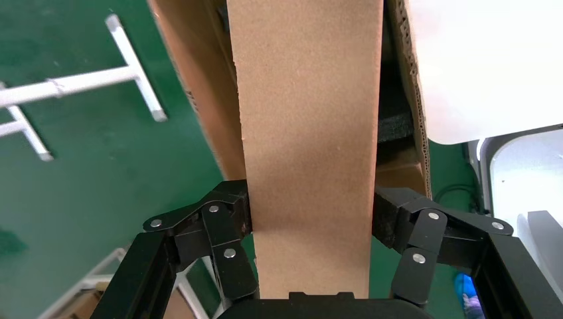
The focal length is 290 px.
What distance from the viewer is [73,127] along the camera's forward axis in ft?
5.569

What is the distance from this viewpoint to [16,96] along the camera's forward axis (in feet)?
2.231

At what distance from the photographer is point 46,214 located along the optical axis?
2.165 metres

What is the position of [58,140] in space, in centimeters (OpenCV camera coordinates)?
(-139.2, -14.0, 177.6)

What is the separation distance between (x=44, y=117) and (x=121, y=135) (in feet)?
1.787

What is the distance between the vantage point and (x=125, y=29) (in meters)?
1.326

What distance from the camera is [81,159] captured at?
179.9 cm

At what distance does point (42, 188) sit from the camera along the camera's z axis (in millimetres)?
2032

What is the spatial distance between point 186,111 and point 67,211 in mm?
1385

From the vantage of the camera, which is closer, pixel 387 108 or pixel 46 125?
pixel 387 108

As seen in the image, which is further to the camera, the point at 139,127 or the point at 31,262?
the point at 31,262

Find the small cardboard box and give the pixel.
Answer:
(309,133)

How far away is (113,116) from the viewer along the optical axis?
5.184 ft

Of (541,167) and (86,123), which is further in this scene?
(86,123)

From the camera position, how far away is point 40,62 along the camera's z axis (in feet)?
5.027

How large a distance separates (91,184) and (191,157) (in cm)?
83.1

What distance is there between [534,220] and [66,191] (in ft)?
8.101

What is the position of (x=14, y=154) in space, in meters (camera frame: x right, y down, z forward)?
(-1.805, -0.058, 1.933)
